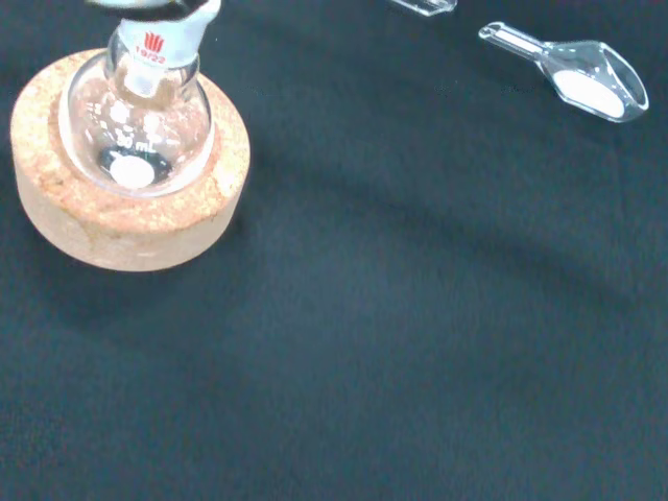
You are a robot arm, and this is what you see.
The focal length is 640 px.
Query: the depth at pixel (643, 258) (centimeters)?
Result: 32.8 centimeters
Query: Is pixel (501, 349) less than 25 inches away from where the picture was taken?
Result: yes
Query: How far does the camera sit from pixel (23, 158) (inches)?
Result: 8.0 inches
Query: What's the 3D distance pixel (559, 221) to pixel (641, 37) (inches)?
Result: 7.9 inches
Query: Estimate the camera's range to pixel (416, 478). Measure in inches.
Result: 9.0 inches
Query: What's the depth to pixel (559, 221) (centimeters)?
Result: 31.9 centimeters
